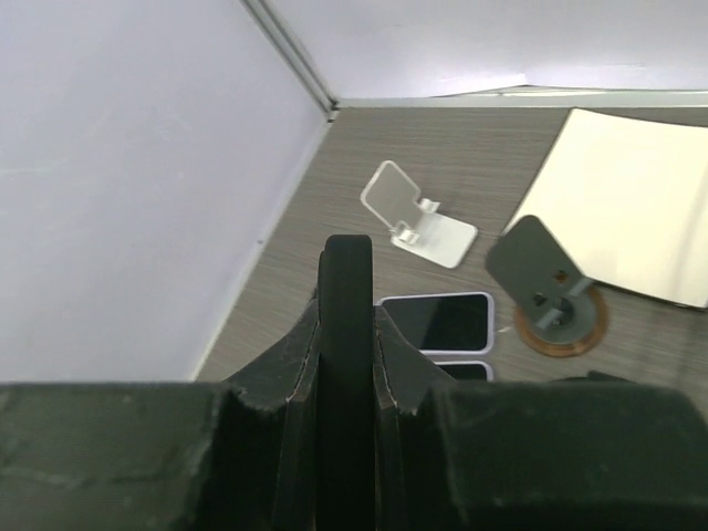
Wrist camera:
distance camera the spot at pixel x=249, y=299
71.1 cm

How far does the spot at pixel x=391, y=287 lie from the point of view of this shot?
59.0 cm

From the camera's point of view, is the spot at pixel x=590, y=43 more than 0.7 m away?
no

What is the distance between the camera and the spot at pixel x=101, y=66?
55.8 cm

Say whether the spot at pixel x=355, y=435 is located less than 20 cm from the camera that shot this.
yes

